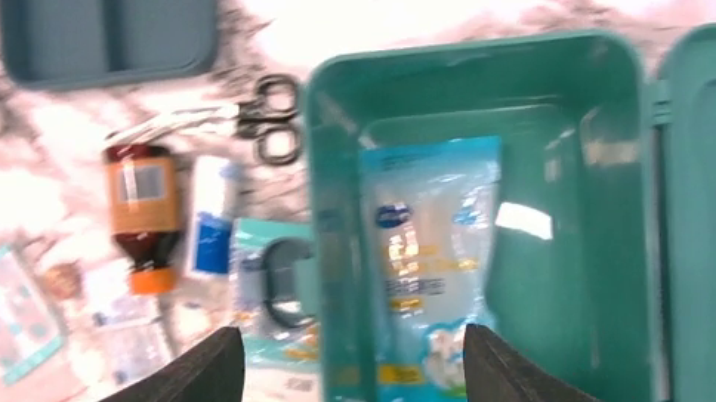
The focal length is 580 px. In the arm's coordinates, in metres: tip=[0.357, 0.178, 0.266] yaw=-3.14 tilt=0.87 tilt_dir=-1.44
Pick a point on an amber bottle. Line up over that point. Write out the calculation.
Amber bottle: pixel (139, 169)
Where the gripper would land: (416, 286)
Offset right in the picture ≈ -0.178 m
Offset up in the picture ≈ 0.077 m
Picture right, in the arm's axes = (cos(yaw), sin(yaw)) = (cos(-3.14), sin(-3.14)) = (-1.000, -0.002)
Picture up, in the arm's axes = (-sin(yaw), cos(yaw)) = (0.002, -1.000)
Move = offset right · picture right + offset up · picture up = -0.178 · (-1.000, -0.002) + 0.077 · (0.002, -1.000) = (0.178, -0.077) m
Target = tip + move = (0.357, 0.178) + (0.178, -0.077) = (0.535, 0.101) m
Length of the move = √(0.178² + (-0.077)²) = 0.194 m
Already lined up (within 0.02 m)? 0.194 ≥ 0.02, so no
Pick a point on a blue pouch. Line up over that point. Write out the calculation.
Blue pouch: pixel (428, 194)
Where the gripper would land: (416, 286)
Offset right in the picture ≈ 0.007 m
Offset up in the picture ≈ 0.059 m
Picture right, in the arm's axes = (cos(yaw), sin(yaw)) = (cos(-3.14), sin(-3.14)) = (-1.000, -0.002)
Picture up, in the arm's axes = (-sin(yaw), cos(yaw)) = (0.002, -1.000)
Move = offset right · picture right + offset up · picture up = 0.007 · (-1.000, -0.002) + 0.059 · (0.002, -1.000) = (-0.007, -0.059) m
Target = tip + move = (0.357, 0.178) + (-0.007, -0.059) = (0.350, 0.119) m
Length of the move = √((-0.007)² + (-0.059)²) = 0.059 m
Already lined up (within 0.02 m)? 0.059 ≥ 0.02, so no
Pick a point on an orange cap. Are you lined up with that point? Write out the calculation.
Orange cap: pixel (145, 280)
Where the gripper would land: (416, 286)
Offset right in the picture ≈ -0.181 m
Offset up in the picture ≈ 0.004 m
Picture right, in the arm's axes = (cos(yaw), sin(yaw)) = (cos(-3.14), sin(-3.14)) = (-1.000, -0.002)
Picture up, in the arm's axes = (-sin(yaw), cos(yaw)) = (0.002, -1.000)
Move = offset right · picture right + offset up · picture up = -0.181 · (-1.000, -0.002) + 0.004 · (0.002, -1.000) = (0.181, -0.004) m
Target = tip + move = (0.357, 0.178) + (0.181, -0.004) = (0.538, 0.174) m
Length of the move = √(0.181² + (-0.004)²) = 0.181 m
Lined up (within 0.02 m)? 0.181 ≥ 0.02, so no
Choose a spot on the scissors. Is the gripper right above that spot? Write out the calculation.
Scissors: pixel (261, 120)
Where the gripper would land: (416, 286)
Offset right in the picture ≈ -0.109 m
Offset up in the picture ≈ 0.114 m
Picture right, in the arm's axes = (cos(yaw), sin(yaw)) = (cos(-3.14), sin(-3.14)) = (-1.000, -0.002)
Picture up, in the arm's axes = (-sin(yaw), cos(yaw)) = (0.002, -1.000)
Move = offset right · picture right + offset up · picture up = -0.109 · (-1.000, -0.002) + 0.114 · (0.002, -1.000) = (0.109, -0.114) m
Target = tip + move = (0.357, 0.178) + (0.109, -0.114) = (0.466, 0.064) m
Length of the move = √(0.109² + (-0.114)²) = 0.158 m
Lined up (within 0.02 m)? 0.158 ≥ 0.02, so no
